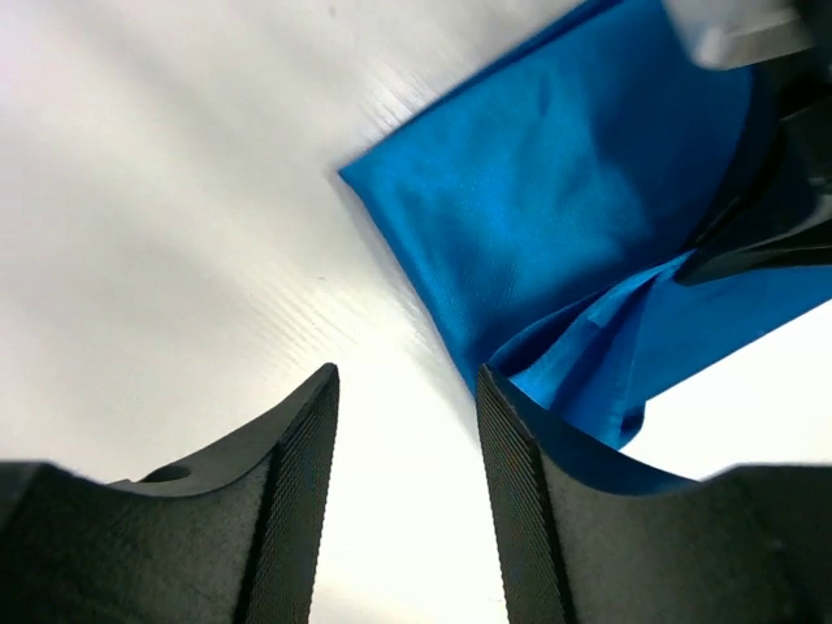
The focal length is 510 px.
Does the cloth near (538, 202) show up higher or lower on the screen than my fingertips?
higher
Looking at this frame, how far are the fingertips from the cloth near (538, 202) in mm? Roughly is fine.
about 110 mm
